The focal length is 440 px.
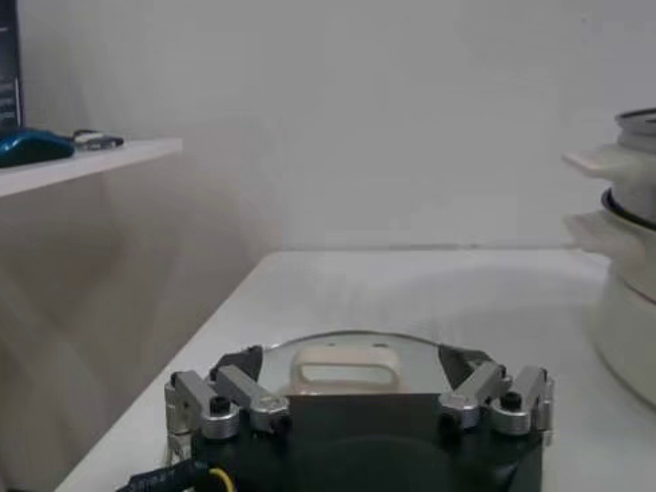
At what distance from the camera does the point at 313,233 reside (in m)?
0.77

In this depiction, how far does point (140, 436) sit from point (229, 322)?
0.635ft

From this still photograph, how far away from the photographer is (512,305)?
529 millimetres

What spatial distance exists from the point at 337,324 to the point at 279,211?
12.00 inches

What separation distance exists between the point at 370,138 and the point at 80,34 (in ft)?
1.69

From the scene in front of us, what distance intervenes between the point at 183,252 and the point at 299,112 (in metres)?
0.34

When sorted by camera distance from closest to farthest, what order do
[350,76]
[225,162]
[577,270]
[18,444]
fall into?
[577,270]
[350,76]
[225,162]
[18,444]

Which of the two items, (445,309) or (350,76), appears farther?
(350,76)

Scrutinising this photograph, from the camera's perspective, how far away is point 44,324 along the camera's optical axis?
3.160 ft

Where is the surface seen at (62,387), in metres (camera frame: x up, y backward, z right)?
(-0.330, -1.020, -0.624)

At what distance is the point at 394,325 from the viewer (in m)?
0.51

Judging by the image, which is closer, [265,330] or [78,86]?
[265,330]

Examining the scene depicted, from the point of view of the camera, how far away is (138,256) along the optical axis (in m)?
0.85

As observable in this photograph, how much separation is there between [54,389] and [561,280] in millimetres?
1100

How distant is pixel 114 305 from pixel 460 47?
0.80 metres

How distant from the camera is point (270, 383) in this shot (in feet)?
1.36

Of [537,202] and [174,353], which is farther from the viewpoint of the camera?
[174,353]

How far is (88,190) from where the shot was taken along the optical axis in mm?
828

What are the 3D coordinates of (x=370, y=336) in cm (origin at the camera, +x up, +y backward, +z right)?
(-9.8, -47.8, 4.7)

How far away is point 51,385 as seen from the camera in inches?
40.35

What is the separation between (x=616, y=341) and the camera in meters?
0.37

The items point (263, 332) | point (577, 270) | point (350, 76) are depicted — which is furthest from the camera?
point (350, 76)

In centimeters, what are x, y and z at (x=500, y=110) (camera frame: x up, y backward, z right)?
(20.0, -64.8, 25.5)
